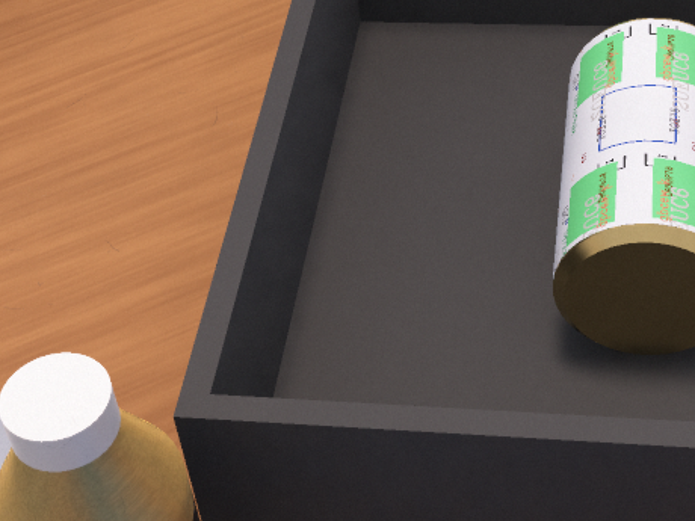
Tell me how far it is between the can at (650,189) and the point at (132,388). [cm] Answer in JSON.
Answer:
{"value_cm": 20.5}
Estimate the real-world distance between the bottle at (91,488) and the point at (679,508). [cm] Answer in JSON.
Answer:
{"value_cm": 18.1}
Need depth of the point at (132,388) from the camera. [cm] Answer in JSON.
Answer:
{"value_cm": 60.9}
distance camera the can at (650,189)
[cm] Answer in JSON.
Answer:
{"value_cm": 55.8}
Depth-wise, the point at (163,174) or the bottle at (91,488): which comes first? Answer in JSON.
Answer:
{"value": "bottle at (91,488)"}
the camera and the point at (328,450) more than 60 cm apart? Answer in JSON.
Answer:
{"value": false}
I'd like the distance from the camera to the point at (553,65). [cm] Answer in JSON.
Answer:
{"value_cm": 71.2}
